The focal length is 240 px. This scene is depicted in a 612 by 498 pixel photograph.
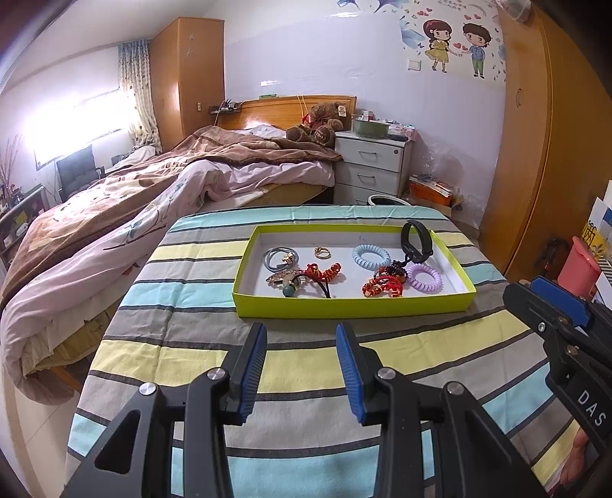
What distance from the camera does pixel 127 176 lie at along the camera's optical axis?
1.150 metres

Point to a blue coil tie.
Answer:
(371,256)

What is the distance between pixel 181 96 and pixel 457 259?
2466 millimetres

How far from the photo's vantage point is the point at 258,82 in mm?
1701

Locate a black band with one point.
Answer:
(415, 239)

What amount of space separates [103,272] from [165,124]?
92.04 inches

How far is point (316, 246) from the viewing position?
13.94 inches

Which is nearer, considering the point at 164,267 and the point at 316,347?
the point at 316,347

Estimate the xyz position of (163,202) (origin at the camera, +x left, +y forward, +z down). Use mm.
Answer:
(410, 582, -192)

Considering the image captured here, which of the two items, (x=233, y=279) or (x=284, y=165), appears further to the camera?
(x=284, y=165)

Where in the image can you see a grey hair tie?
(278, 257)

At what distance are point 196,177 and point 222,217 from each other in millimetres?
347

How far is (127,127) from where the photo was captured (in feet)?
5.705

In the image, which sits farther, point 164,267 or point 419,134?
point 419,134

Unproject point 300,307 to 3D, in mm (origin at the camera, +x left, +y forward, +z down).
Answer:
(3, 232, 39)

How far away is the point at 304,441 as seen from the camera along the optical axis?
14.5 cm

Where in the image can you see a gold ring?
(322, 252)

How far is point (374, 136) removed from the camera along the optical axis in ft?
3.559

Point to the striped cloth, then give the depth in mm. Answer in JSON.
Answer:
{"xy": [306, 368], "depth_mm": 200}

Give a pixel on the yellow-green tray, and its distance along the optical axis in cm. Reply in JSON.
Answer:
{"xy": [352, 307], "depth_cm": 23.1}

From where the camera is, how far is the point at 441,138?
1.205 m

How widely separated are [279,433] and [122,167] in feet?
8.400

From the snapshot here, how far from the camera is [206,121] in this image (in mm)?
1901
